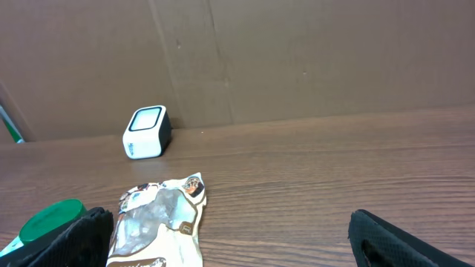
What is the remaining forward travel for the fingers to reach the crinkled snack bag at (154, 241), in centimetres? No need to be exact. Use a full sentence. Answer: The forward offset of the crinkled snack bag at (154, 241) from the gripper's fingertips along the gripper's pointing direction is 14cm.
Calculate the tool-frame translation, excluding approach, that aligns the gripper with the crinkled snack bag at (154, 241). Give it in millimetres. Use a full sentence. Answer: The sideways and vertical offset from the gripper's axis to the crinkled snack bag at (154, 241) is 103mm to the left and 177mm down.
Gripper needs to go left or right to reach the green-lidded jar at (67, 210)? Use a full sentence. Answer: Measured against the claw, the green-lidded jar at (67, 210) lies left.
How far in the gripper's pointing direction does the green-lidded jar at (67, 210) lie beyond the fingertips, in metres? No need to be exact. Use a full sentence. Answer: Projected onto the approach axis, the distance from the fingertips to the green-lidded jar at (67, 210) comes to 0.15m.
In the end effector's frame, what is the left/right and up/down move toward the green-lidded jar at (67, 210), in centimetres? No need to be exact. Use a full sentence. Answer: The in-plane displacement from the gripper axis to the green-lidded jar at (67, 210) amounts to 21cm to the left and 14cm down.
